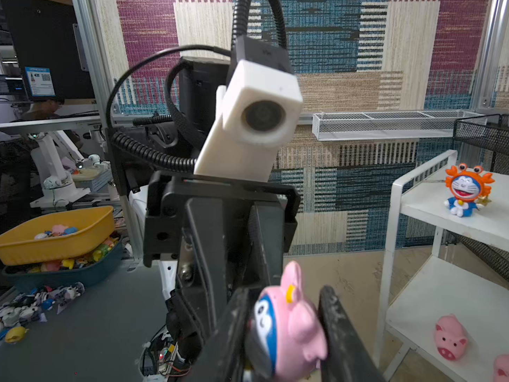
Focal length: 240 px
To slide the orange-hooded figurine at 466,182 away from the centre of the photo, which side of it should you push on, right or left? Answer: Left
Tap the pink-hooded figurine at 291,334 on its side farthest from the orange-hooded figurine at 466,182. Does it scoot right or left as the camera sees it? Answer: Right
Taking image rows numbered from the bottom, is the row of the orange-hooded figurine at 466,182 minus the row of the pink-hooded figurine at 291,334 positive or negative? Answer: Positive
